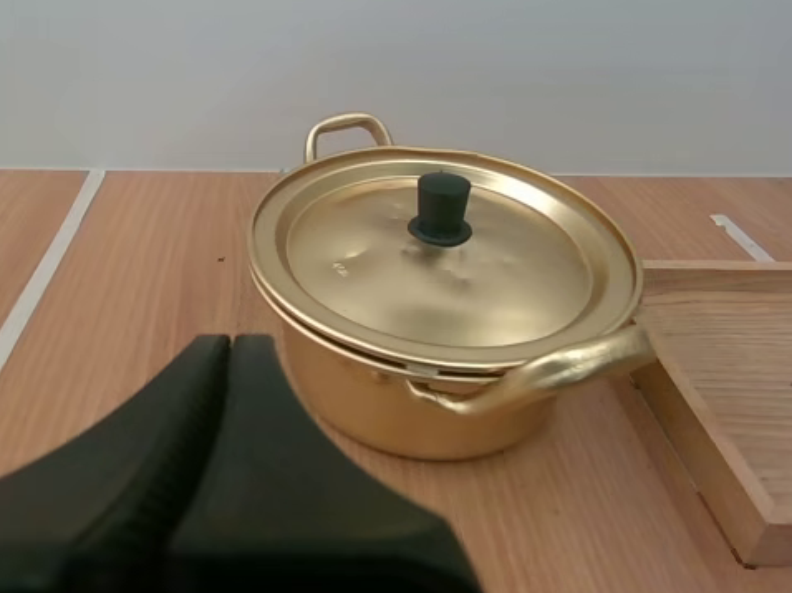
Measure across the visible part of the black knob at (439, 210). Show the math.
Real size ~ 3.3 cm
Edges: (439, 171), (439, 247)
Apparent size = 247 - 171 = 76 px
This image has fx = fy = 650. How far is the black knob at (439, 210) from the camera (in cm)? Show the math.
Distance from the camera = focal length * real size / apparent size = 650 * 3.3 / 76 = 28.2 cm
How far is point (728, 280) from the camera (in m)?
0.356
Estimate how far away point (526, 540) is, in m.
0.240
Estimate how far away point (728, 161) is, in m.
0.494
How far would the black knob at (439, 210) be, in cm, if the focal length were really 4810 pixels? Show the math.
Distance from the camera = focal length * real size / apparent size = 4810 * 3.3 / 76 = 208.9 cm
